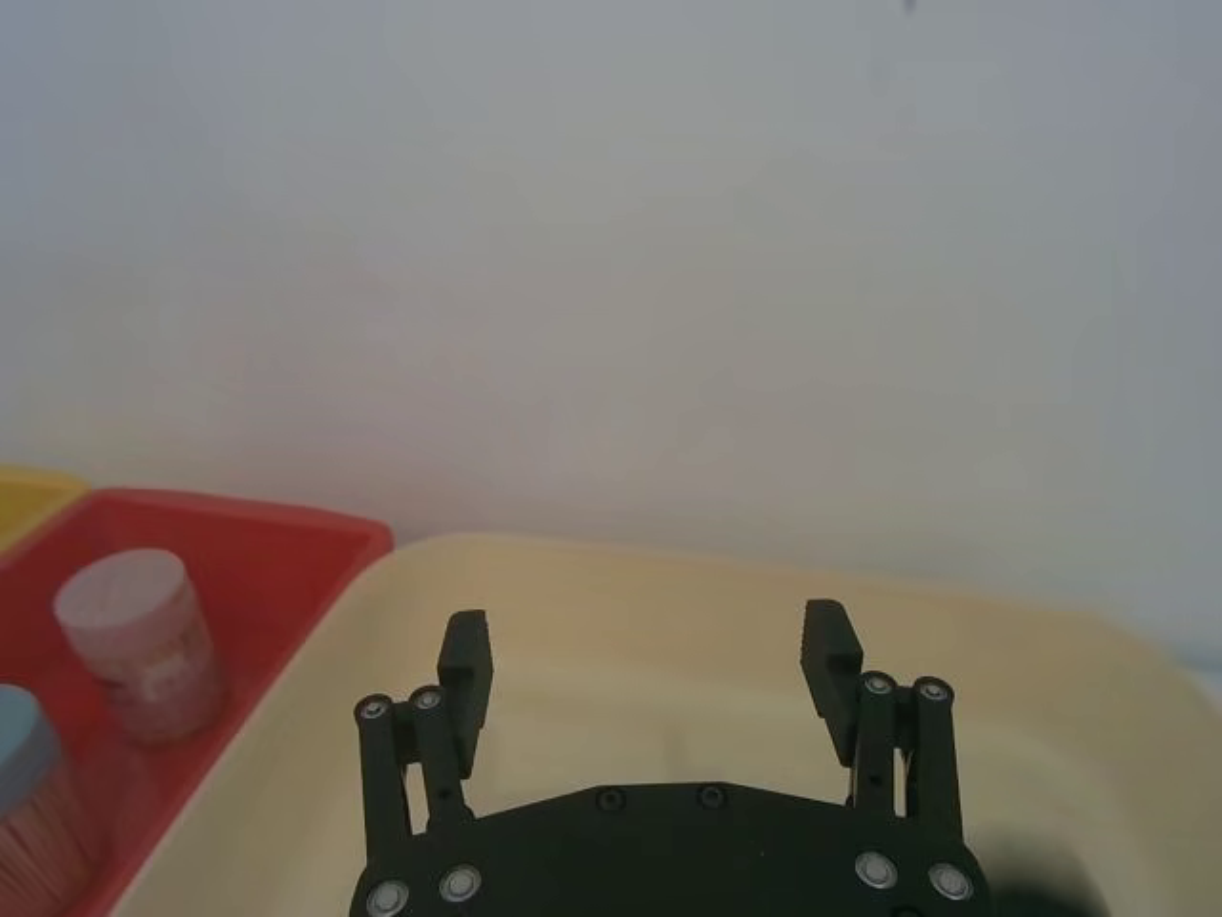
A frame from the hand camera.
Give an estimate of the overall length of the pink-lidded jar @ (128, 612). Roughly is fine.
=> 0.09 meters
